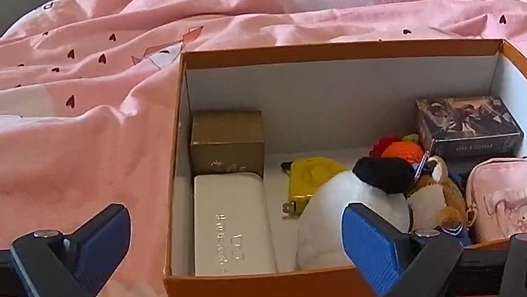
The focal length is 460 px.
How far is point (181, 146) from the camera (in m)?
0.309
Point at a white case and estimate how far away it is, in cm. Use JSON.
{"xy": [233, 233], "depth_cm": 32.1}
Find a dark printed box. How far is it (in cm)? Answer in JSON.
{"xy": [467, 124], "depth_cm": 35.9}
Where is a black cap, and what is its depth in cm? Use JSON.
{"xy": [384, 174], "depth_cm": 26.5}
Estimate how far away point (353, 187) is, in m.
0.273
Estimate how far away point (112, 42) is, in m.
0.612
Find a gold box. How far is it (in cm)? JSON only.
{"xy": [227, 140], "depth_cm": 36.0}
